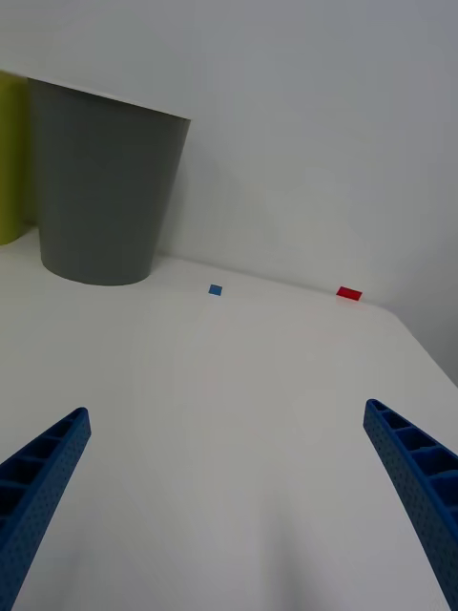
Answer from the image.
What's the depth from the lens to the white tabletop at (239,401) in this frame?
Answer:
~35.7 centimetres
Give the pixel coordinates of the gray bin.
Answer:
(100,186)
